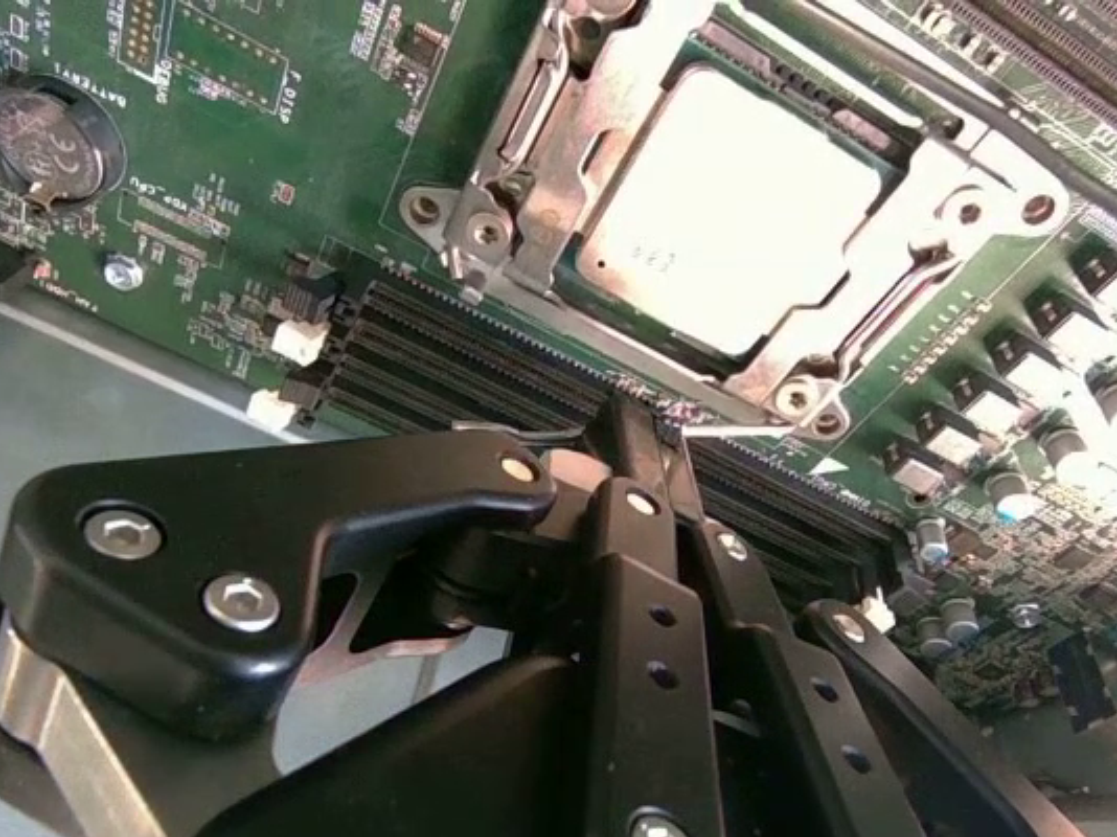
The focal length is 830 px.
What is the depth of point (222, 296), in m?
0.176
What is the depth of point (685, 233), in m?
0.145
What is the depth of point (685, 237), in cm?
14.6
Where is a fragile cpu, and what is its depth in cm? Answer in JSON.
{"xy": [739, 201], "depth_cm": 14.0}
